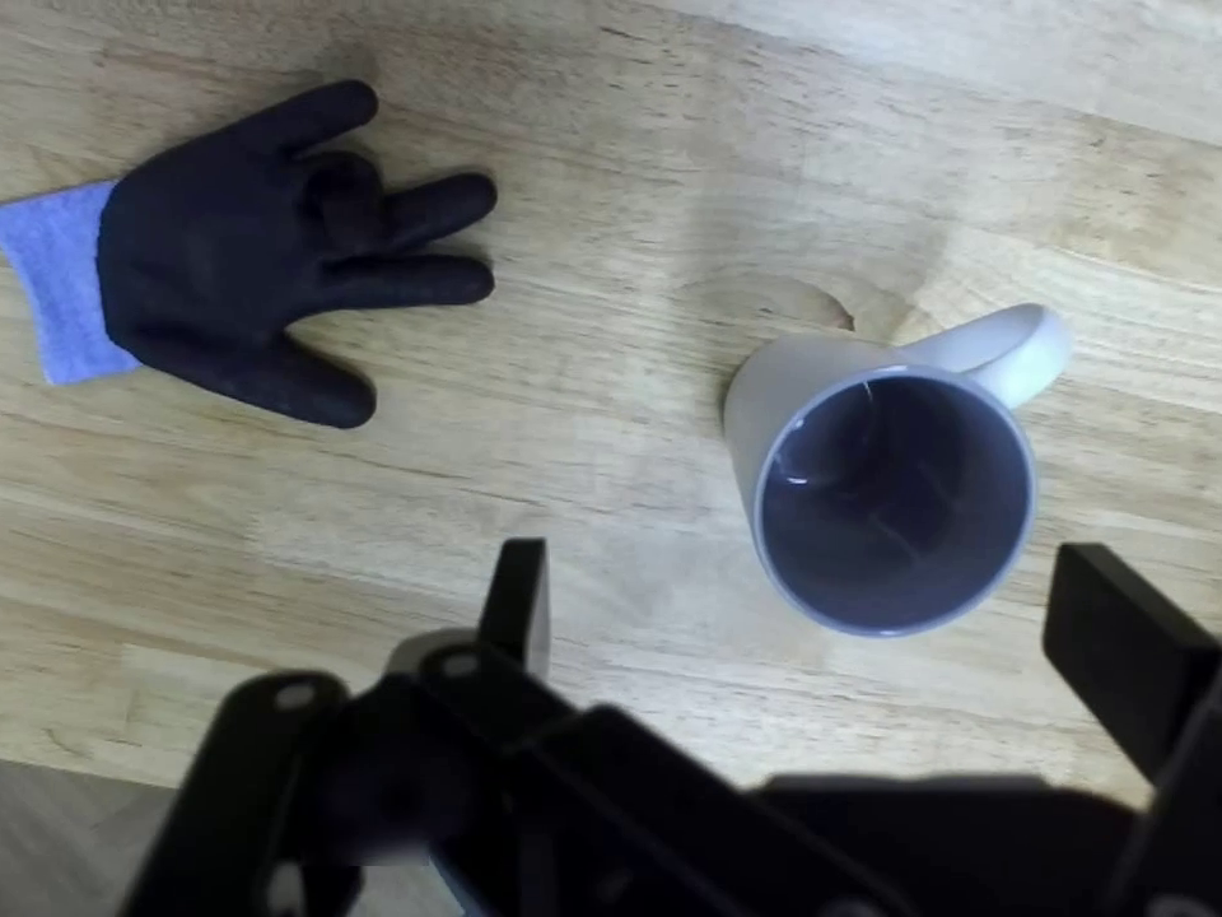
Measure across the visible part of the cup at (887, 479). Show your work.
Real span ≈ 8.5 cm
Endpoints: (741, 499), (1034, 460)
Apparent span = sqrt((1034 - 741)^2 + (499 - 460)^2) = 296 px
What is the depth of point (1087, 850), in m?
0.088
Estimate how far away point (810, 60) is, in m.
0.359
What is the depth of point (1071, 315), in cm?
38.8
